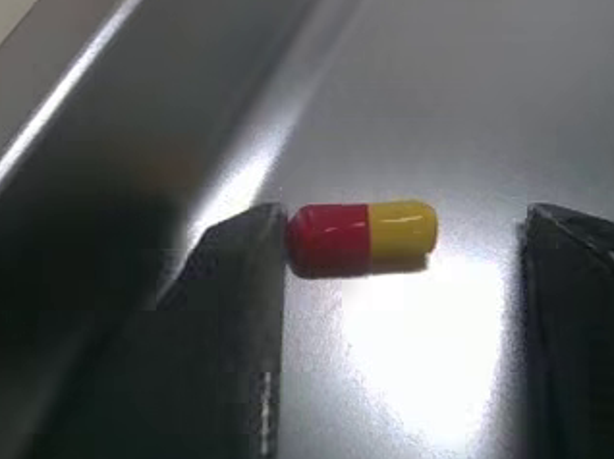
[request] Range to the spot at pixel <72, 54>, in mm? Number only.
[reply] 83
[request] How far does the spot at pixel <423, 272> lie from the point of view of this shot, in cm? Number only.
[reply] 10.3
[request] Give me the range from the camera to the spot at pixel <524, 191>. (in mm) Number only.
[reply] 107
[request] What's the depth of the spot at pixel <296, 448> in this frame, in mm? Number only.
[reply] 95
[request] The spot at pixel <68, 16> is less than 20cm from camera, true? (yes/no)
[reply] Yes
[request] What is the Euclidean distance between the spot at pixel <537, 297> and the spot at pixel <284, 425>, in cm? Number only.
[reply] 3.6
